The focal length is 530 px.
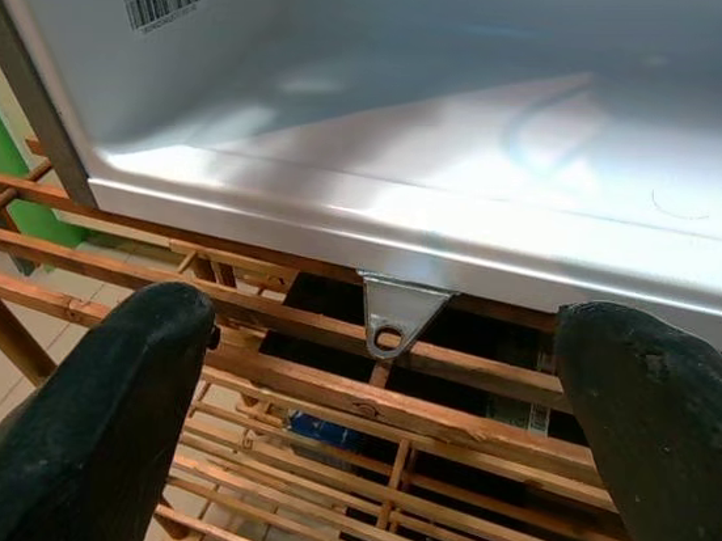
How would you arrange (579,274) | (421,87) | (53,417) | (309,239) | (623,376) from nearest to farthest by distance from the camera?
(53,417)
(623,376)
(579,274)
(309,239)
(421,87)

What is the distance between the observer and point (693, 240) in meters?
0.207

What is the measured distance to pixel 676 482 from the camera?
0.070 meters

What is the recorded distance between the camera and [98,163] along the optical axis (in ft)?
0.869

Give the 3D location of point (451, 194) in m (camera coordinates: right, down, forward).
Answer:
(0.040, -0.034, 0.237)

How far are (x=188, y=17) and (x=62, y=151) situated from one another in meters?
0.102

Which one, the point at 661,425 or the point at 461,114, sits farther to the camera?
the point at 461,114

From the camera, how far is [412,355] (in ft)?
0.725

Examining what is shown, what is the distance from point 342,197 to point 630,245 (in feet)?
0.394

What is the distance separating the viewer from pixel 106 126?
0.849ft

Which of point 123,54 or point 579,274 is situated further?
point 123,54

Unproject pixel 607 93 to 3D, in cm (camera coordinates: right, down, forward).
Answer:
(13.0, -9.4, 28.3)

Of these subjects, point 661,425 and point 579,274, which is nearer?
point 661,425

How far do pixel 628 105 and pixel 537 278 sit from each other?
12.7cm

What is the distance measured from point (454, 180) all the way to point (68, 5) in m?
0.187

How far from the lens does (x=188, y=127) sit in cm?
28.6

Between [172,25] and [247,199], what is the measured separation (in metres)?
0.115

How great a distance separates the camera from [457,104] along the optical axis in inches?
11.29

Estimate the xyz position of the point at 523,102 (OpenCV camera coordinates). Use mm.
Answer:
(86, -90, 283)

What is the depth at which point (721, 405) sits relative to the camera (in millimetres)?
65

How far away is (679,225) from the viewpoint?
213 mm

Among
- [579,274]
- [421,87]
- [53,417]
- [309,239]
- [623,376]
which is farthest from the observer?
[421,87]
